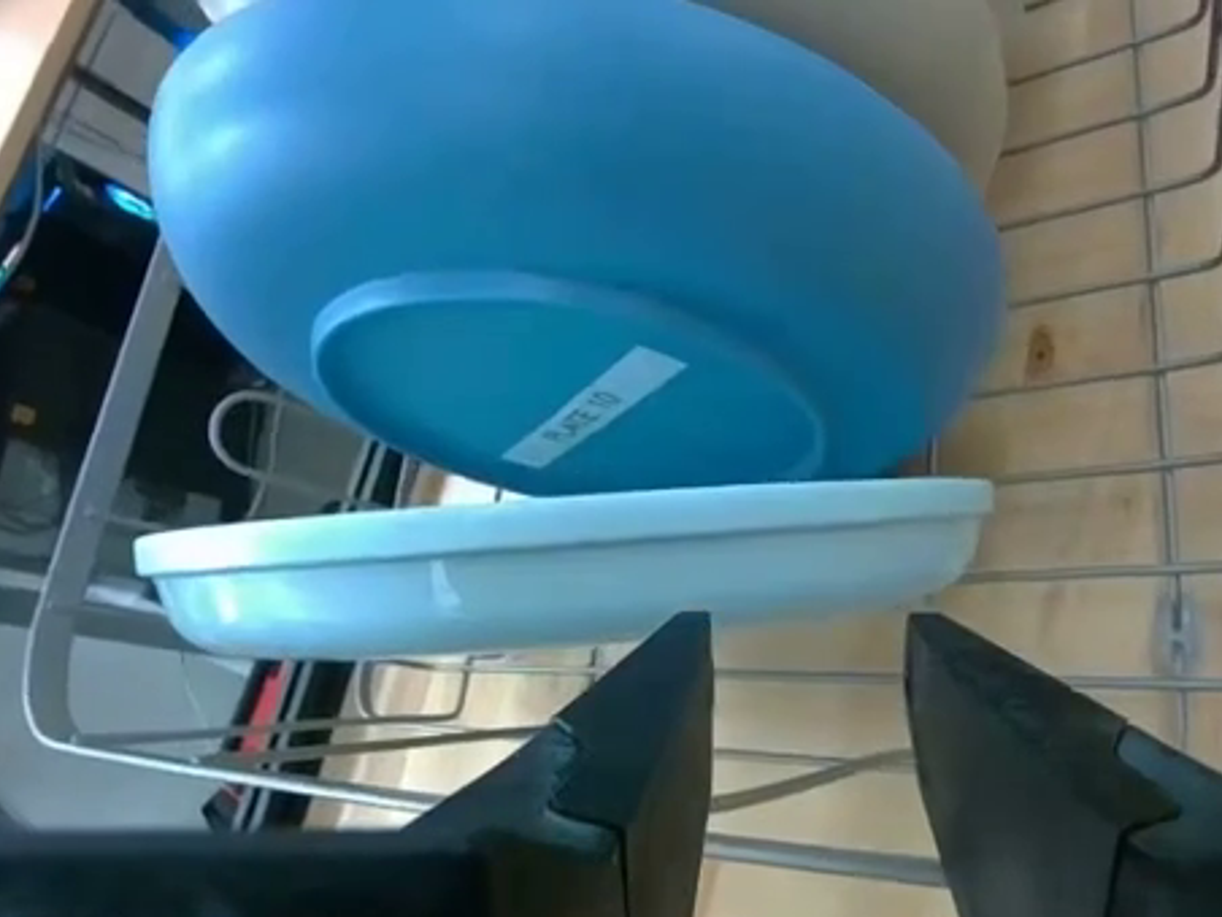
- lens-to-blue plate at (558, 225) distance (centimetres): 14
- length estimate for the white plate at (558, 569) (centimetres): 13
